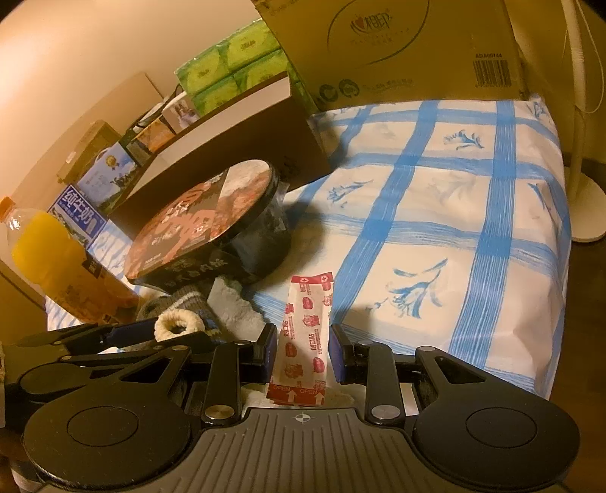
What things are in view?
Gripper, red-and-white packet, black container, orange drink bottle, grey cloth, checked tablecloth, brown box, green packages, cardboard box, white stand

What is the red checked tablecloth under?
The checked cloth is blue and white, not red; boxes, a bottle and a container sit on it.

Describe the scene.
A black two-fingered gripper is around a slim white packet with red markings, above a surface covered in a blue and white checked cloth. Nearby are a black container with a printed lid, a bottle of orange drink and a bunched-up grey cloth. Behind them are a brown box, green packages and a large cardboard box.

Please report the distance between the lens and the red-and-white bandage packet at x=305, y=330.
14.8cm

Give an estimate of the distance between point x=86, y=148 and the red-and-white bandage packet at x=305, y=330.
169.7cm

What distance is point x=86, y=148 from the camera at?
114.6cm

